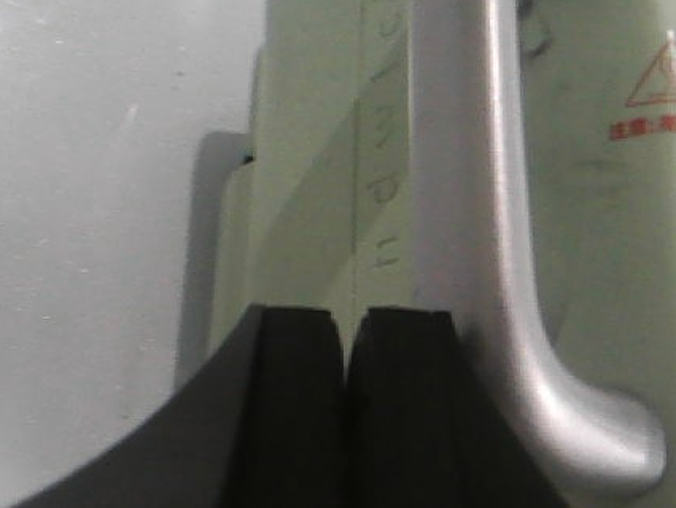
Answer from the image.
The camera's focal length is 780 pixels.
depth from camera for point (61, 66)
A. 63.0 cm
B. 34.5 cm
B
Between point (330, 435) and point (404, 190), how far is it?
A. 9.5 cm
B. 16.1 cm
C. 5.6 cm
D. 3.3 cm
A
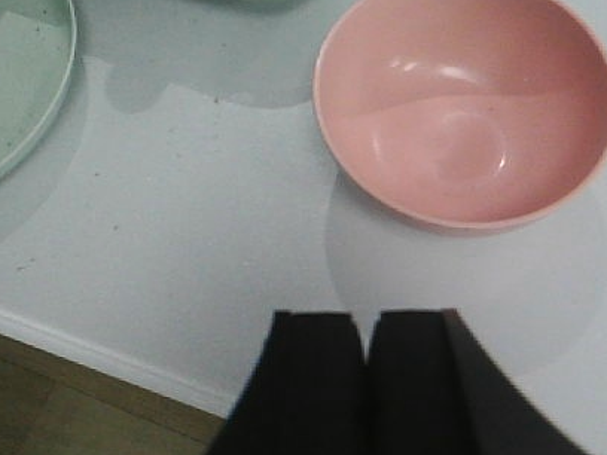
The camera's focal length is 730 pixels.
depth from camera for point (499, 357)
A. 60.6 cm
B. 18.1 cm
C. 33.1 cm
C
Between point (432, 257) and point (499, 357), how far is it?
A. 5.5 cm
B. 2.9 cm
A
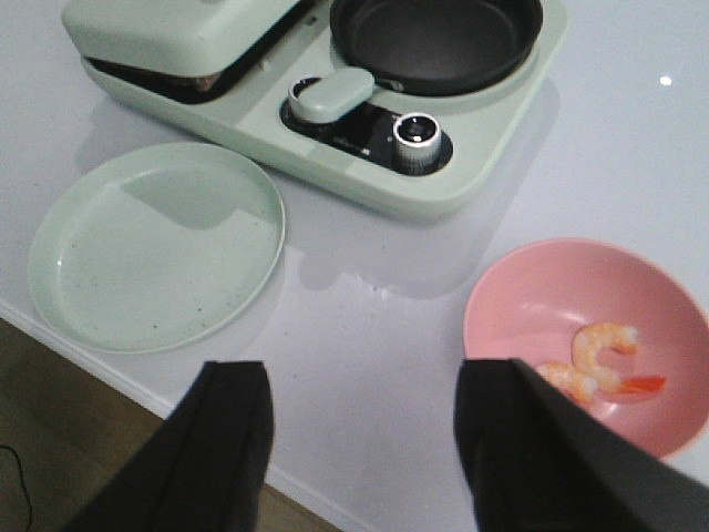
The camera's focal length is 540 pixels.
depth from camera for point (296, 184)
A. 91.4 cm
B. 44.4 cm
B
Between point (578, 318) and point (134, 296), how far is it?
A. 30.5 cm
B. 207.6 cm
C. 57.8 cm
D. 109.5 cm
A
